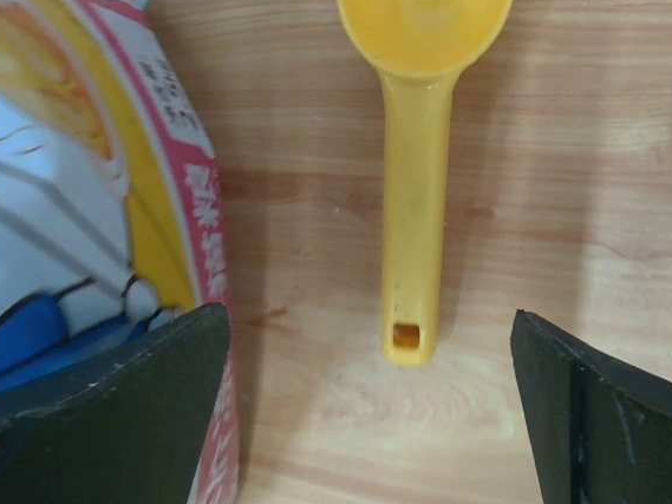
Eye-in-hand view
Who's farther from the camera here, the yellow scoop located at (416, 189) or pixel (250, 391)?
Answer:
pixel (250, 391)
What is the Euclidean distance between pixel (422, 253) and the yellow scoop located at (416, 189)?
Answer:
approx. 2.4 centimetres
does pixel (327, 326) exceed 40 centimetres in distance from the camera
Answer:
no
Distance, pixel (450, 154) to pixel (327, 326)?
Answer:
approx. 9.6 centimetres
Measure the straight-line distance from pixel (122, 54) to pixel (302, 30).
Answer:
approx. 8.2 centimetres
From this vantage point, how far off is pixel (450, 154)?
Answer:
approx. 20.6 centimetres
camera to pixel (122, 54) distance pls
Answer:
approx. 16.9 centimetres
